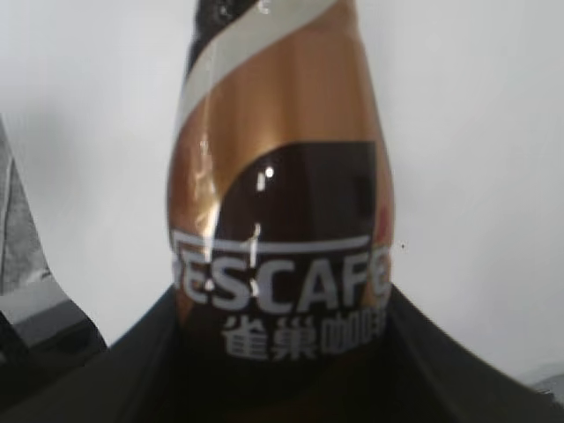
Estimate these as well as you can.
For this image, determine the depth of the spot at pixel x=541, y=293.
18.7 cm
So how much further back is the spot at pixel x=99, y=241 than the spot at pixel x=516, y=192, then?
7.9 cm
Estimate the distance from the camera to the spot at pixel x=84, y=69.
26.8 cm
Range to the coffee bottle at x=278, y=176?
8.0 cm
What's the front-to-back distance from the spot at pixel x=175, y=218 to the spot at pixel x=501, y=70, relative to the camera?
10.1 cm
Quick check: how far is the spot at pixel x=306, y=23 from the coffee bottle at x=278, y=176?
2.9 cm
